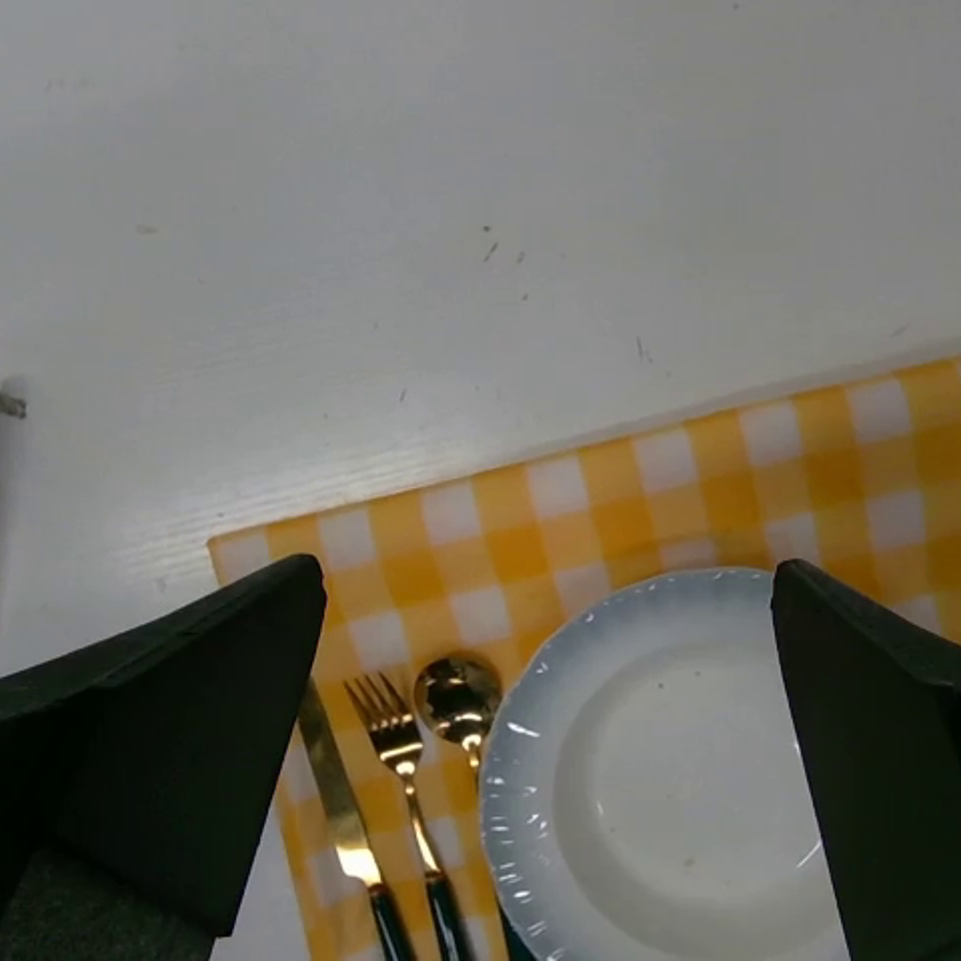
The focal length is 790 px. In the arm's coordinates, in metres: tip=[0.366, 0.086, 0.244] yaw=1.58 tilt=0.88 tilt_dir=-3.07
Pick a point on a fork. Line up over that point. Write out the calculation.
Fork: at (385, 711)
Going straight down, the gripper lands at: (598, 519)
Offset right in the image ~ -0.101 m
Offset up in the image ~ -0.092 m
Image right, in the arm's axes = (cos(yaw), sin(yaw)) = (cos(1.58), sin(1.58)) = (-0.009, 1.000)
Image up, in the arm's axes = (-sin(yaw), cos(yaw)) = (-1.000, -0.009)
Move = offset right * image right + offset up * image up = -0.101 * (-0.009, 1.000) + (-0.092) * (-1.000, -0.009) = (0.093, -0.100) m
New position = tip + move = (0.366, 0.086) + (0.093, -0.100) = (0.459, -0.014) m
Length of the move = sqrt(0.093**2 + (-0.100)**2) = 0.137 m
Lined up before moving (within 0.02 m)? 0.137 >= 0.02, so no
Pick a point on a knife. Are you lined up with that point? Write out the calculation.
Knife: at (345, 819)
Going straight down, the gripper lands at: (598, 519)
Offset right in the image ~ -0.121 m
Offset up in the image ~ -0.146 m
Image right, in the arm's axes = (cos(yaw), sin(yaw)) = (cos(1.58), sin(1.58)) = (-0.009, 1.000)
Image up, in the arm's axes = (-sin(yaw), cos(yaw)) = (-1.000, -0.009)
Move = offset right * image right + offset up * image up = -0.121 * (-0.009, 1.000) + (-0.146) * (-1.000, -0.009) = (0.147, -0.120) m
New position = tip + move = (0.366, 0.086) + (0.147, -0.120) = (0.513, -0.034) m
Length of the move = sqrt(0.147**2 + (-0.120)**2) = 0.190 m
Lined up (within 0.02 m)? 0.190 >= 0.02, so no
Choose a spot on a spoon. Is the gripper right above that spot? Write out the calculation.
Spoon: at (457, 689)
Going straight down, the gripper lands at: (598, 519)
Offset right in the image ~ -0.063 m
Offset up in the image ~ -0.077 m
Image right, in the arm's axes = (cos(yaw), sin(yaw)) = (cos(1.58), sin(1.58)) = (-0.009, 1.000)
Image up, in the arm's axes = (-sin(yaw), cos(yaw)) = (-1.000, -0.009)
Move = offset right * image right + offset up * image up = -0.063 * (-0.009, 1.000) + (-0.077) * (-1.000, -0.009) = (0.078, -0.062) m
New position = tip + move = (0.366, 0.086) + (0.078, -0.062) = (0.444, 0.024) m
Length of the move = sqrt(0.078**2 + (-0.062)**2) = 0.100 m
Lined up (within 0.02 m)? 0.100 >= 0.02, so no
